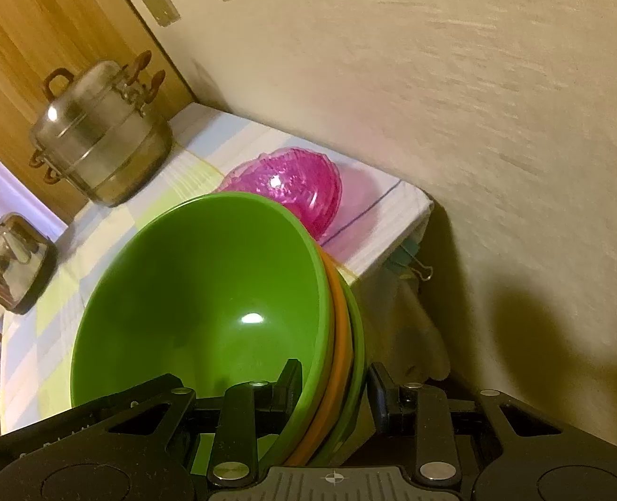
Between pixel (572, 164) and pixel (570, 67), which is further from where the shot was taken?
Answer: pixel (572, 164)
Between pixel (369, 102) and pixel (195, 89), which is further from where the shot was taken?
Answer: pixel (195, 89)
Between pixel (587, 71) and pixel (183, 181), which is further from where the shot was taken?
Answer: pixel (183, 181)
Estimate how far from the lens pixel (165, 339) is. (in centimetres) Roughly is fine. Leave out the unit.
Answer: 18
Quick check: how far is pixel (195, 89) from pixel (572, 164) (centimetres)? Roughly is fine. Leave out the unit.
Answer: 90
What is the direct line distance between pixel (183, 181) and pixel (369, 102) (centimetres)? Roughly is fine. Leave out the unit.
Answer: 41
